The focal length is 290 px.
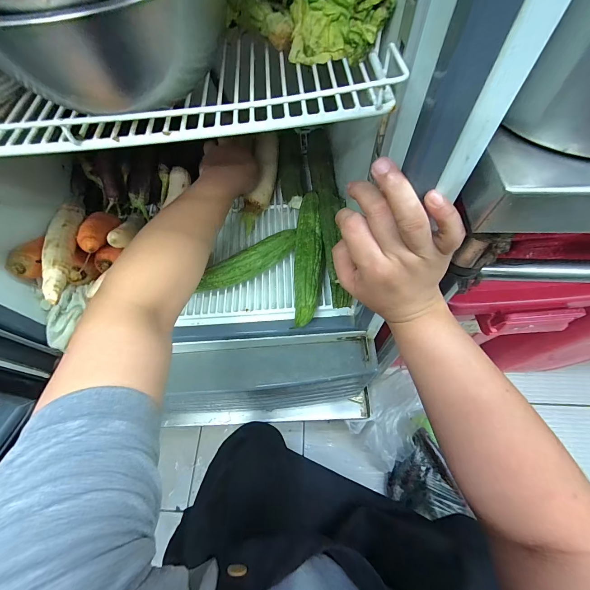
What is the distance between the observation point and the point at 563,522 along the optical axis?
8.48 inches

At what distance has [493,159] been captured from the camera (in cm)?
19.1

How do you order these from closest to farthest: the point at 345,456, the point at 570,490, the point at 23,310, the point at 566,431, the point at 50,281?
the point at 570,490 < the point at 50,281 < the point at 23,310 < the point at 345,456 < the point at 566,431

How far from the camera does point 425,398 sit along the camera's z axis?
0.286m

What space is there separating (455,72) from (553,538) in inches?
12.49

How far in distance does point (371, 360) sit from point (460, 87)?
389 mm

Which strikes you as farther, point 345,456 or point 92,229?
point 345,456

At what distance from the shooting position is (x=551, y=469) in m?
0.226

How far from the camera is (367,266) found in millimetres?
239

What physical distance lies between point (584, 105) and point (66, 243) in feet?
1.703

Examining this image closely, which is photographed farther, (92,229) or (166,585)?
(92,229)

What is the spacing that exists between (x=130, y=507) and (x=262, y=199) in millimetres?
447

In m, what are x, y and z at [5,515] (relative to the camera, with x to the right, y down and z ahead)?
(-0.141, 0.108, 0.142)

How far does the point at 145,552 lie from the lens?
0.522ft

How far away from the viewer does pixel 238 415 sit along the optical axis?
722 mm

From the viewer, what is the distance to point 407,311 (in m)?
0.274

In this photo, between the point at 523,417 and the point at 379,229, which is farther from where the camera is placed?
the point at 523,417

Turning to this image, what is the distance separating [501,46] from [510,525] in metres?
0.321

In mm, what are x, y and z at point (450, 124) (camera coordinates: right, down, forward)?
(89, -98, 168)

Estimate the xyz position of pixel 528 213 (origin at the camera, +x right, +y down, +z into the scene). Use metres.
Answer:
(0.459, -0.161, 0.573)

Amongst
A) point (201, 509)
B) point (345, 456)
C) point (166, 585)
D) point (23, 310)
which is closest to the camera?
point (166, 585)

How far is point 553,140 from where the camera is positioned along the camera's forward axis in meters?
0.203

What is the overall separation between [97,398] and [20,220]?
0.361m
